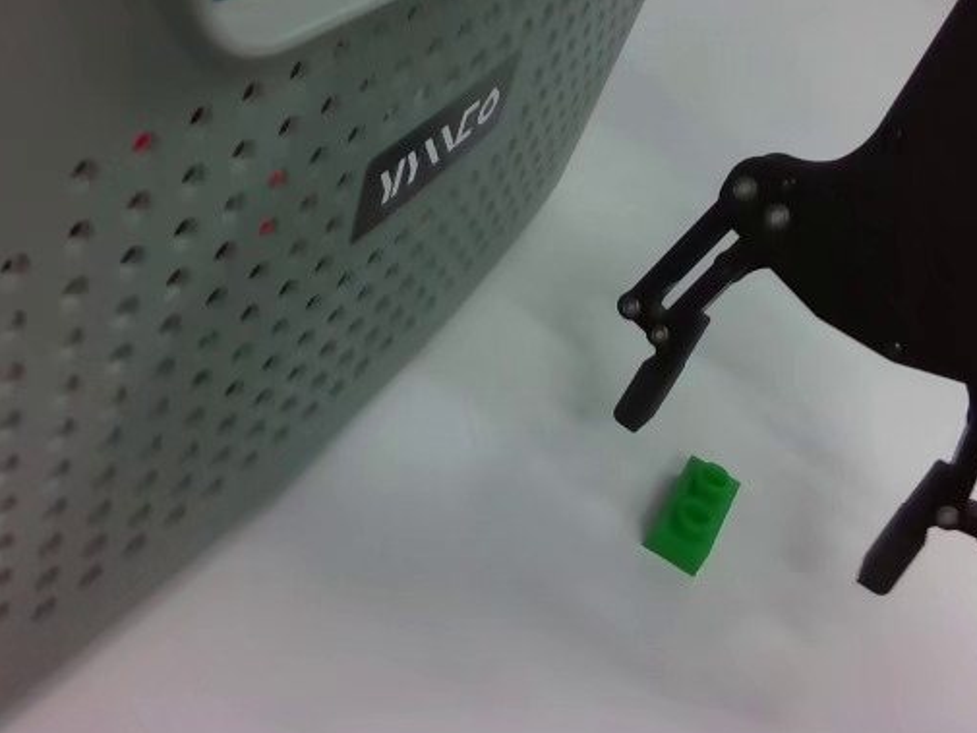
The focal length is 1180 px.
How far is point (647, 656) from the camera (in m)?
0.29
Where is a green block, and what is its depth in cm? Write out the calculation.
Location: (693, 513)
Edges: (666, 501), (720, 528)
Size in pixels = √((720 − 666)² + (528 − 501)²) = 60 px
Real size ≈ 1.5 cm
Depth = focal length × real size / size in pixels = 1180 × 1.5 / 60 = 29.5 cm
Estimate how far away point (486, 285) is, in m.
0.36
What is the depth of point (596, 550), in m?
0.30
